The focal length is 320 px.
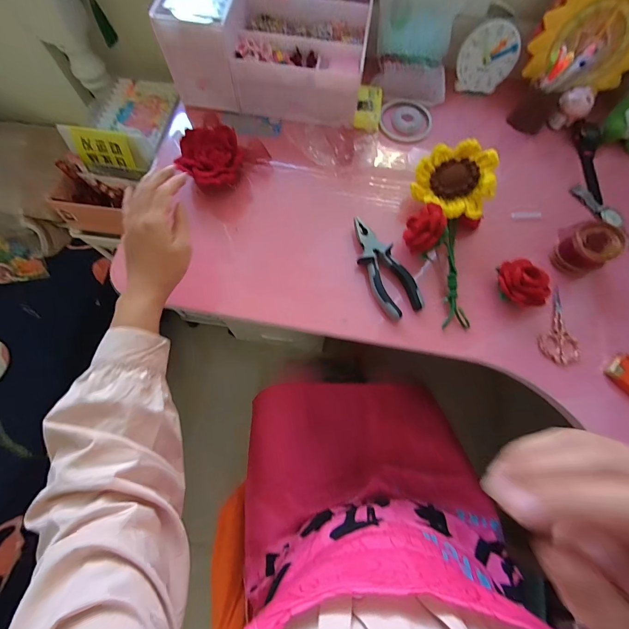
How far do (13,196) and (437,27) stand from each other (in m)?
0.87

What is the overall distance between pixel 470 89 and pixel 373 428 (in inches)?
25.19

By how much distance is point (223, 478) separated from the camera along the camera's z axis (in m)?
1.08

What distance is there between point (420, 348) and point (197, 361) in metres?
0.92

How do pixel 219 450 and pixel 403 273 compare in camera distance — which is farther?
pixel 219 450

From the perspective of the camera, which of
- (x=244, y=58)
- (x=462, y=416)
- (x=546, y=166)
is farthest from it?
(x=462, y=416)

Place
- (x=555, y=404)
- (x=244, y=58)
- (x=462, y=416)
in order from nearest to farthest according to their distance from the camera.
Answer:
(x=555, y=404) → (x=244, y=58) → (x=462, y=416)

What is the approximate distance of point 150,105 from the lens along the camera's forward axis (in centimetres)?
61.4

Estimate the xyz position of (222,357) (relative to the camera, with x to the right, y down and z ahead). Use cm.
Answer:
(-33.5, 15.6, 116.5)

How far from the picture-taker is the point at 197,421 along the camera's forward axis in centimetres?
111.5

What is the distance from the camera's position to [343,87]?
0.48 m

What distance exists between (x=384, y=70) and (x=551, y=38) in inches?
10.16

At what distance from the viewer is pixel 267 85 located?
0.49m

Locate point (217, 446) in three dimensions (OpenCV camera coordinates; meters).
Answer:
(-0.339, 0.461, 1.112)

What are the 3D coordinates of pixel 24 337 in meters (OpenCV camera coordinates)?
(-0.617, 0.050, 0.678)

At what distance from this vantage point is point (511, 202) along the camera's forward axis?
0.58 meters

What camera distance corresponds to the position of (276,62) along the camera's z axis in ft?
1.53

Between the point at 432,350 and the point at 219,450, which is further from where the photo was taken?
the point at 219,450

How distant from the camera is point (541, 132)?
1.833 ft

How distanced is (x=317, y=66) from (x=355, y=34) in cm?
8.8

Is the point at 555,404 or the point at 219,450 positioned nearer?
the point at 555,404

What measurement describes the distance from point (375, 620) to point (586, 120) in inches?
30.71

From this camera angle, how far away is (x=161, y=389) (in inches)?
13.01
